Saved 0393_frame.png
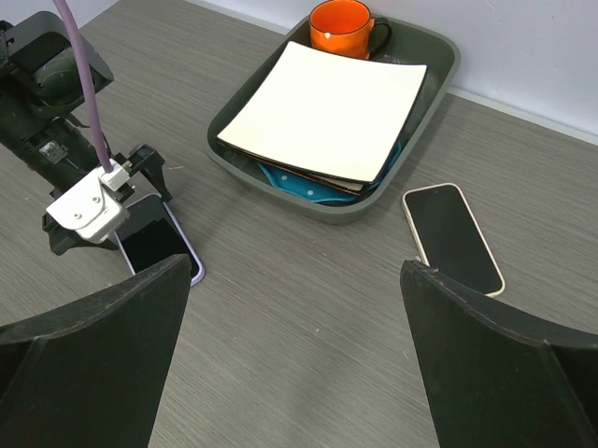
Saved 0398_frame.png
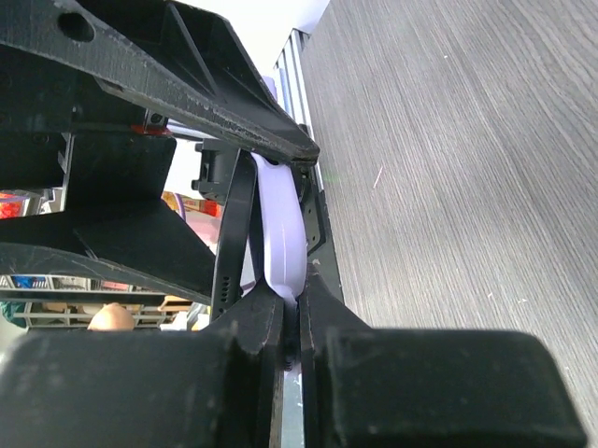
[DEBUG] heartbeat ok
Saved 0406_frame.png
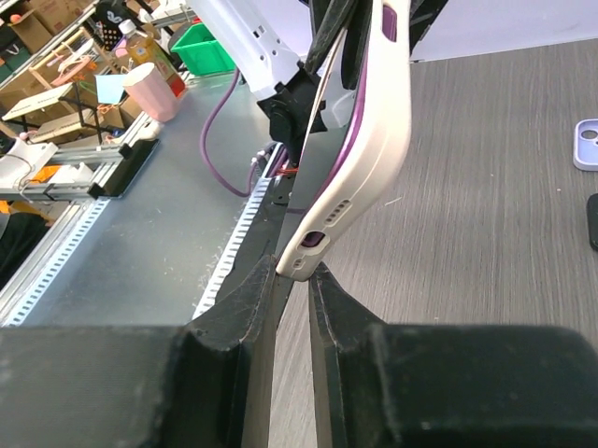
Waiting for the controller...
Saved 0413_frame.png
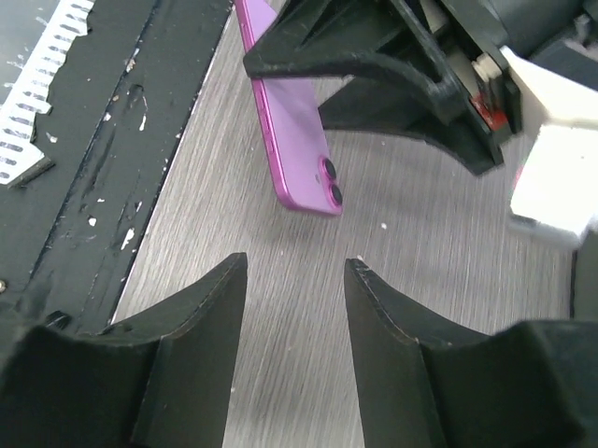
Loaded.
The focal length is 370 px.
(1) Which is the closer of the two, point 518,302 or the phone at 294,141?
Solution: the phone at 294,141
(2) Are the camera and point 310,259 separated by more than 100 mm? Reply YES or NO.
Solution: YES
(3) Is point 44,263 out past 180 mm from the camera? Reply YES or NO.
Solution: YES
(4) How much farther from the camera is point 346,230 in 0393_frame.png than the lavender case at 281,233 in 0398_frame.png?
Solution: 356 mm
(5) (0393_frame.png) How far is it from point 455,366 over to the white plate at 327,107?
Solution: approximately 420 mm
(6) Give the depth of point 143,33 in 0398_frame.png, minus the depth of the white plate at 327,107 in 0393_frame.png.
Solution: -339 mm
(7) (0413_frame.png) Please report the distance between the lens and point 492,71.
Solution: approximately 135 mm
